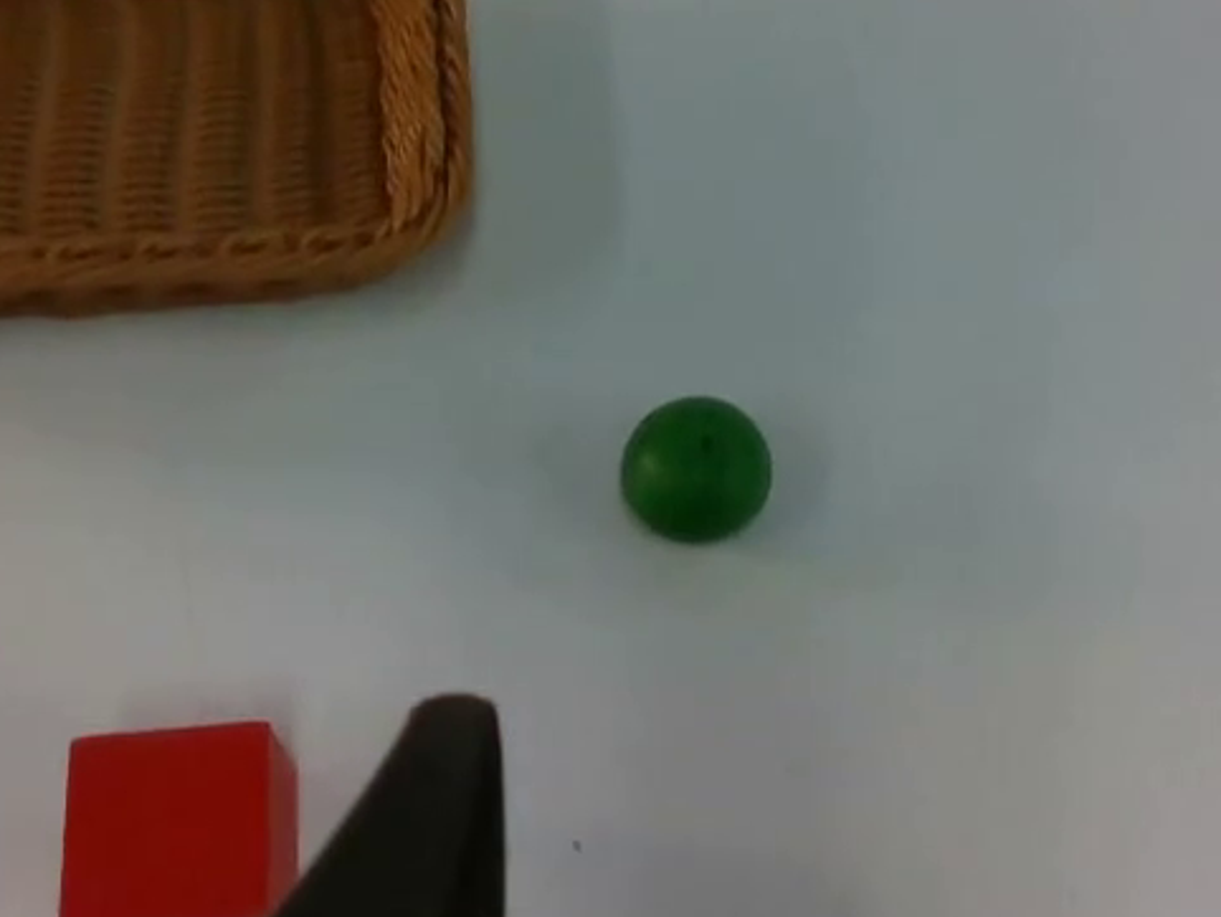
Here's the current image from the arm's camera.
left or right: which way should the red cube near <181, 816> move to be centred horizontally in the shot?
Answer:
Right.
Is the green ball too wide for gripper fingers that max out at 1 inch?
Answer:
Yes.
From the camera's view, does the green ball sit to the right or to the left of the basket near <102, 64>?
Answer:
Right.
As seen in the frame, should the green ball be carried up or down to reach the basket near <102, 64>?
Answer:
Up.
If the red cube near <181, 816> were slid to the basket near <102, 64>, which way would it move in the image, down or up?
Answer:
Up.
